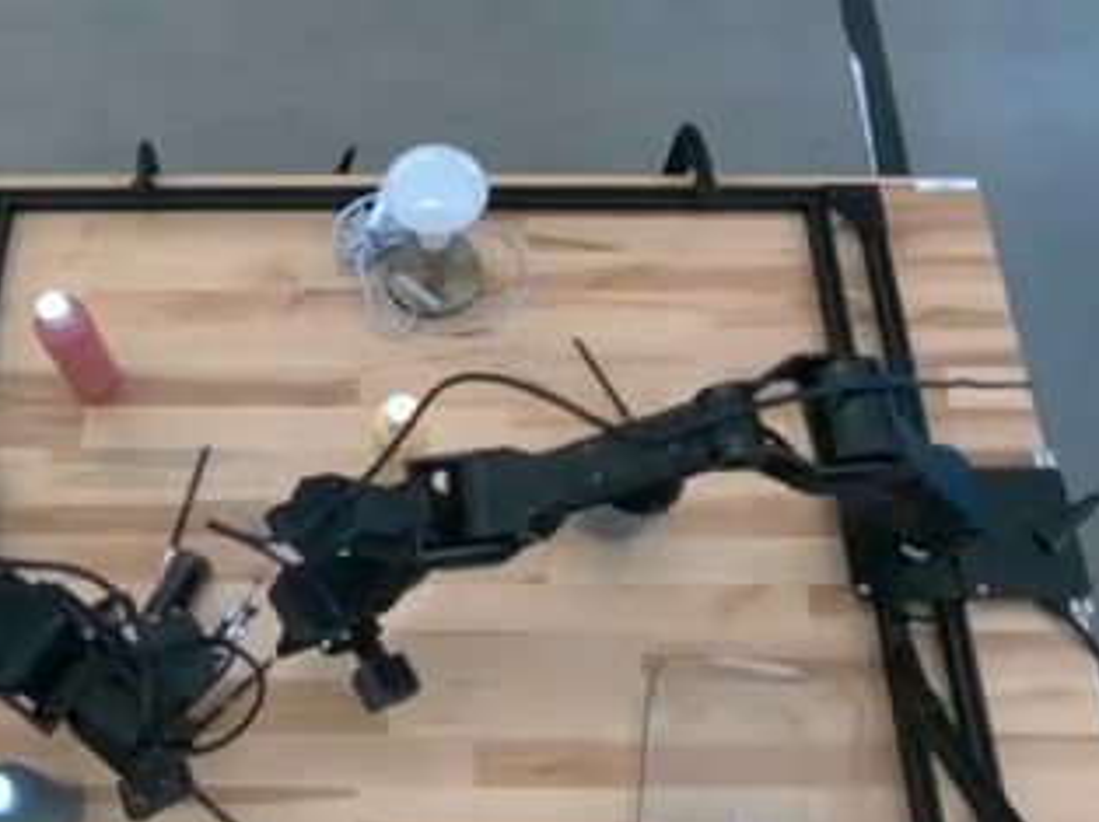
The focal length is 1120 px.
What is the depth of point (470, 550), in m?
0.78
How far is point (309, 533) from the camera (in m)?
0.79
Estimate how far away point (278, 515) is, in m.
0.90
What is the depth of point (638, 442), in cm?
72.9
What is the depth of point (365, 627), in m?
0.88
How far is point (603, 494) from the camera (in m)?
0.76
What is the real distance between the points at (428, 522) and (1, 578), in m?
0.29
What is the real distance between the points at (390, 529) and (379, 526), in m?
0.01
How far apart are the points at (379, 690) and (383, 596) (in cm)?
6.9
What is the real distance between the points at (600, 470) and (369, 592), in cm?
21.2
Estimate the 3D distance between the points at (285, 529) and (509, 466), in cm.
21.3
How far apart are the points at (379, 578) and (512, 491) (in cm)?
13.9
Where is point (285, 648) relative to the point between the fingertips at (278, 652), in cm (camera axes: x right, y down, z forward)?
0.7, -0.7, -1.4
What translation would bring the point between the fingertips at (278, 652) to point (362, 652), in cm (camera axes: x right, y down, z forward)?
7.2, -1.9, -6.8
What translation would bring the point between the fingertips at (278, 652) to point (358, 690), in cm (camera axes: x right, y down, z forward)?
7.0, 0.4, -9.0
